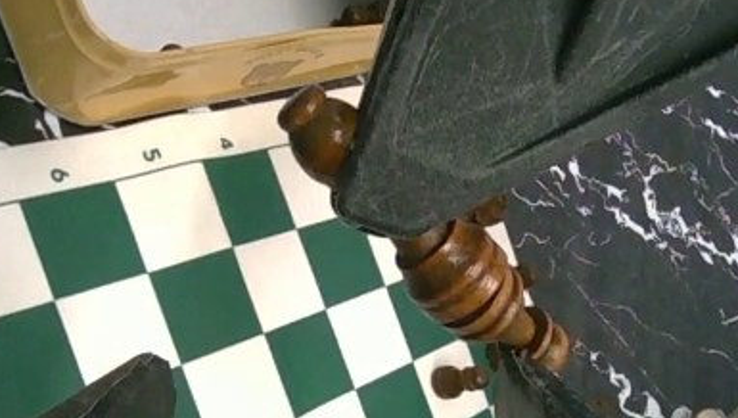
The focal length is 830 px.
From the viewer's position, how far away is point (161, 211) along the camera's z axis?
0.324m

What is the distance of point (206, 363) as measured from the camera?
31.7 centimetres

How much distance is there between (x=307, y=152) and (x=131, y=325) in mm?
203

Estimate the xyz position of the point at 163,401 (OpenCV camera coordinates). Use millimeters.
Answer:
(-36, 34, 143)

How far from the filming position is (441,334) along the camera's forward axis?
39.8 cm

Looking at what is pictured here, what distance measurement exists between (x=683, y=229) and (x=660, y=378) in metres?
0.116

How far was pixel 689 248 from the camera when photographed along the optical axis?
1.856 feet

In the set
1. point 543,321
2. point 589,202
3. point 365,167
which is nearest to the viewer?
point 365,167

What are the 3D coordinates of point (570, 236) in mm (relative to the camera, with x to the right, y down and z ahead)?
(117, 17, 484)

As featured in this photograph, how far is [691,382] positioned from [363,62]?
0.305 metres

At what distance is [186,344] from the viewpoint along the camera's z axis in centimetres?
31.4

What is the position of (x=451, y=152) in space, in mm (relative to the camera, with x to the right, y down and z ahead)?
(12, -8, 117)

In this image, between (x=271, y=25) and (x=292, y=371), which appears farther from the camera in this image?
(x=271, y=25)

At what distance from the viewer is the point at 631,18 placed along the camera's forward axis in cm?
11.8

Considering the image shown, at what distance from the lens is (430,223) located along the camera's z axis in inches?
4.73

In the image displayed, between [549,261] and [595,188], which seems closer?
[549,261]

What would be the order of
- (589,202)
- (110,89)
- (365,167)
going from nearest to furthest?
1. (365,167)
2. (110,89)
3. (589,202)

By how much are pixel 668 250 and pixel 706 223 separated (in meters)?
0.062

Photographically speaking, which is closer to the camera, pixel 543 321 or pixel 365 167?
pixel 365 167

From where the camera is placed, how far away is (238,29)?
370 mm

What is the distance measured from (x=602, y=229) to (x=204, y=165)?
26.9 cm

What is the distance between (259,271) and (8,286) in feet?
0.328

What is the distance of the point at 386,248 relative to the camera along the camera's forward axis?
39.2cm
